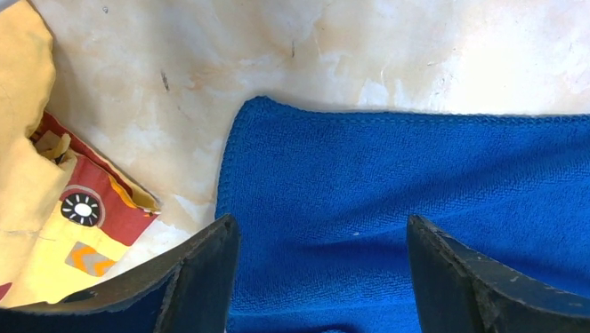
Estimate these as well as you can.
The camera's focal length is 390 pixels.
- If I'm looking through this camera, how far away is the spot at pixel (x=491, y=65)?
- roughly 15.9 cm
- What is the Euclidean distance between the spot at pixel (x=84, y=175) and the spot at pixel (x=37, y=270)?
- roughly 5.9 cm
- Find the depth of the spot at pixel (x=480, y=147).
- roughly 17.4 cm
